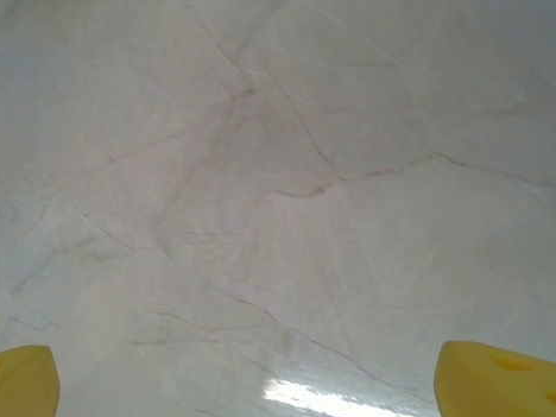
**What's the distance to the surface at <122, 279> from the camera position?
Options: 247 mm | 171 mm | 358 mm | 118 mm**
247 mm

**The surface at <342, 335> closer than the surface at <222, 221>?
Options: Yes | No**
Yes

**How far is the surface at <222, 221> from the surface at <57, 14>?
Options: 101 mm | 57 mm | 180 mm**
180 mm

**Tell me the distance from the camera to the surface at <474, 201>.
Options: 80 mm | 303 mm | 156 mm**
156 mm

**depth of the surface at <57, 14>
Options: 274 mm | 129 mm**
274 mm

**Camera distance of the surface at <241, 33>?
Options: 360 mm | 113 mm | 202 mm**
202 mm

**Is the surface at <179, 198> more than 500 mm from where the picture was taken?
Options: Yes | No**
No

**Estimate the true distance between the surface at <122, 279> and the surface at <342, 335>.
Options: 27 mm | 275 mm | 58 mm | 127 mm**
127 mm

